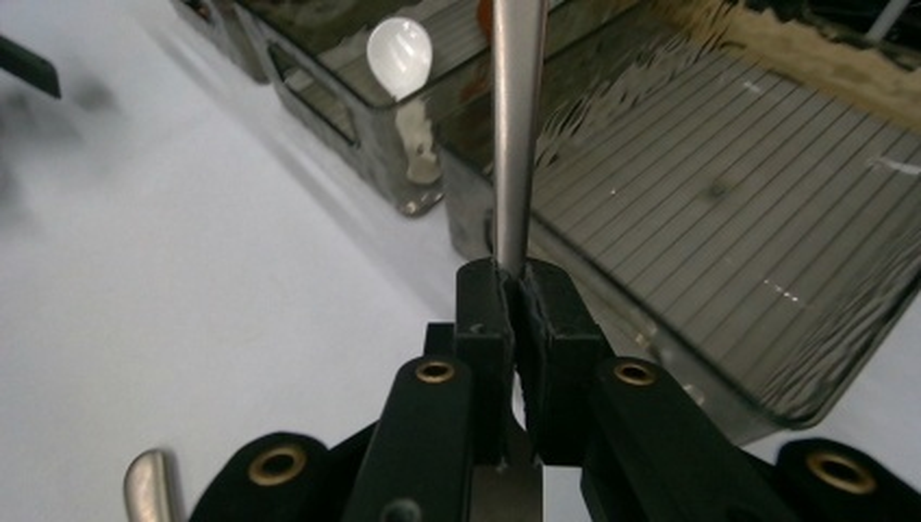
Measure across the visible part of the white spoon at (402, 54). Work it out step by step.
True span: about 4.3 cm
Edges: (372, 70), (428, 42)
Span in pixels = sqrt((428 - 372)^2 + (70 - 42)^2) = 63 px
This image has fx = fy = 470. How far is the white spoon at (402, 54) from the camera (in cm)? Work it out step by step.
Distance = focal length * true span / span in pixels = 470 * 4.3 / 63 = 32.1 cm
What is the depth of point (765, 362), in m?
0.20
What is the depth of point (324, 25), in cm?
33.2
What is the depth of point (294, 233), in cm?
26.0
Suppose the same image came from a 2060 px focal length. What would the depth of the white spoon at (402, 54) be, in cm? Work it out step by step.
Distance = focal length * true span / span in pixels = 2060 * 4.3 / 63 = 140.6 cm
